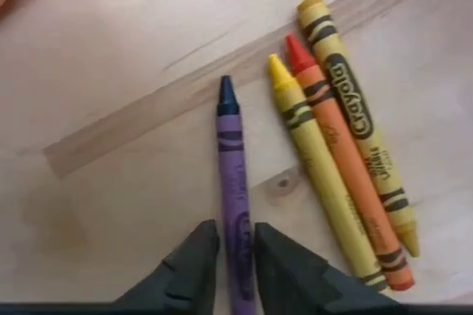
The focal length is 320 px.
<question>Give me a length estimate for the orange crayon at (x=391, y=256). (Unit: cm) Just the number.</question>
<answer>9.2</answer>
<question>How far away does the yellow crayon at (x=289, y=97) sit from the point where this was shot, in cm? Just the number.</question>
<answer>10.2</answer>
